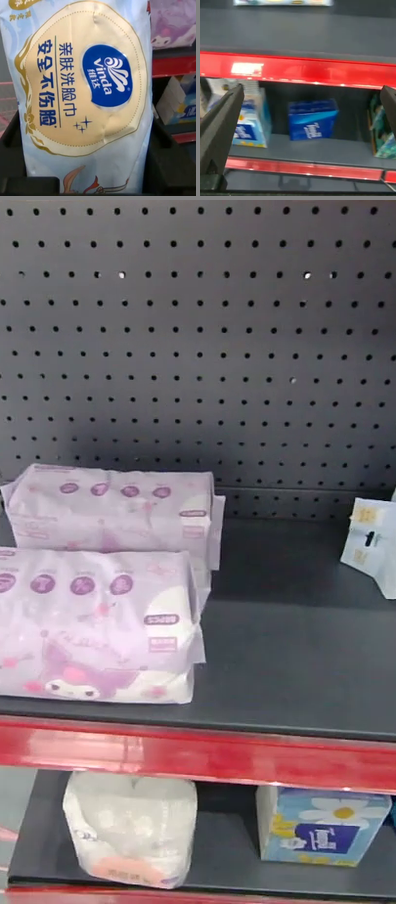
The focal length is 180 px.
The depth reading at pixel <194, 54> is 42 cm.
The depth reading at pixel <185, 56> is 41 cm.
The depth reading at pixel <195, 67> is 43 cm.
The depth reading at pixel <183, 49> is 42 cm.
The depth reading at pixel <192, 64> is 42 cm.
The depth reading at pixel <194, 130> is 79 cm.
